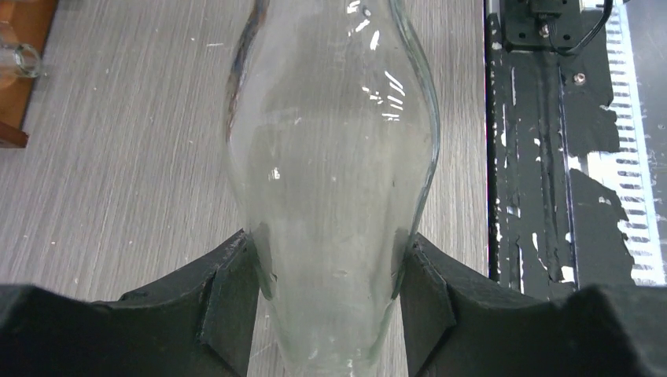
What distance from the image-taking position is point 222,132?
0.31 meters

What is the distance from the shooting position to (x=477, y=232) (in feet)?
0.92

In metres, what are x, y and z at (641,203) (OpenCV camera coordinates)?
(0.255, 0.010, 0.278)

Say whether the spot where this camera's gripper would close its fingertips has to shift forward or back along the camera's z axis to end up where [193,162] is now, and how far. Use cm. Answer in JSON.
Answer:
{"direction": "forward", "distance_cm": 16.0}

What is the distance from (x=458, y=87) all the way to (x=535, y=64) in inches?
3.02

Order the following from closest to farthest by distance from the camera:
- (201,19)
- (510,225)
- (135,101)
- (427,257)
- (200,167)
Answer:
(427,257) < (510,225) < (200,167) < (135,101) < (201,19)

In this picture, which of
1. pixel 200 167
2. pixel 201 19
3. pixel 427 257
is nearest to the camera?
pixel 427 257

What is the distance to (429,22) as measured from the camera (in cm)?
33.5

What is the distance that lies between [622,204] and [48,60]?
1.824 feet

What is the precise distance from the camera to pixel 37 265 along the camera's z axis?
0.29 meters

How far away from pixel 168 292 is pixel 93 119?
1.084ft

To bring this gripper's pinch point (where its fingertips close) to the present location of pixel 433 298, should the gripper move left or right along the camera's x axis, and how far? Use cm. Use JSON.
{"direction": "right", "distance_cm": 2.7}

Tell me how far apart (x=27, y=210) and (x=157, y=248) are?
0.429 feet

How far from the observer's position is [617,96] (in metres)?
0.30

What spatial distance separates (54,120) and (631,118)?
0.54 m

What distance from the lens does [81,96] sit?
1.091ft

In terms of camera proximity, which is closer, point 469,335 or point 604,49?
point 469,335

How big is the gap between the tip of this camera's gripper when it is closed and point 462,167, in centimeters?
19.0

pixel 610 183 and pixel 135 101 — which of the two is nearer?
pixel 610 183

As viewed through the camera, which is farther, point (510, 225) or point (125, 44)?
point (125, 44)

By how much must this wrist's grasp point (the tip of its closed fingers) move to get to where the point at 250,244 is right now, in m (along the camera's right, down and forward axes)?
(-0.027, 0.001, -0.028)

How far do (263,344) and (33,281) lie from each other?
8.16 inches

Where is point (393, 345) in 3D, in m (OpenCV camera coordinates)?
(0.047, 0.121, 0.263)

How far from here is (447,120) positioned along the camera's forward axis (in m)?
0.31

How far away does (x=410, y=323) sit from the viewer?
4.34 inches

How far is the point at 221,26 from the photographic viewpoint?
34.6cm

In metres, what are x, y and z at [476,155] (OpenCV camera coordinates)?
(0.126, -0.031, 0.298)
